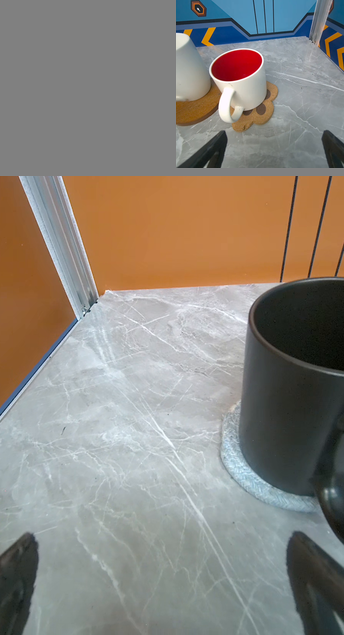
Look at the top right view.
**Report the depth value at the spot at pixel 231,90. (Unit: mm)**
roughly 140 mm

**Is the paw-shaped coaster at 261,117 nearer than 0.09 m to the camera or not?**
no

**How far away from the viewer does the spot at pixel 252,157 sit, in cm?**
roughly 15 cm

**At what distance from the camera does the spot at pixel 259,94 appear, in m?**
roughly 0.17 m

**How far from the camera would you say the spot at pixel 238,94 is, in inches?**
roughly 6 in

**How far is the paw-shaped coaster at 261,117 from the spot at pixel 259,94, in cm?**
roughly 4 cm

